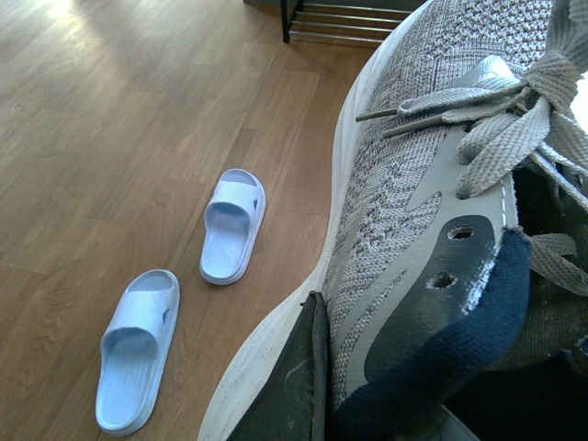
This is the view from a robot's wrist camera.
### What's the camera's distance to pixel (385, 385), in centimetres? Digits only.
6.1

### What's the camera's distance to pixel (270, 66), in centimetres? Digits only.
92.2

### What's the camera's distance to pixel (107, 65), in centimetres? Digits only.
99.9

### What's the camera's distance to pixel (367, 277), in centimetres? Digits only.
8.3

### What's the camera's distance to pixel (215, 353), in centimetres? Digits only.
56.1

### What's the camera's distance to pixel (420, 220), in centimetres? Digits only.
8.2

